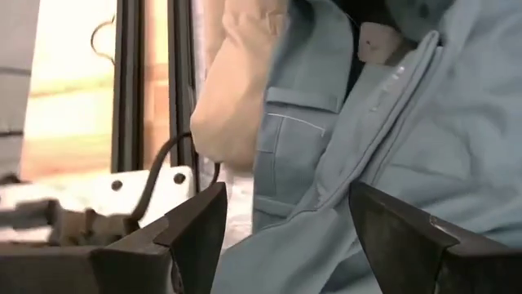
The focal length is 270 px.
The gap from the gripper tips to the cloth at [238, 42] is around 7 inches.
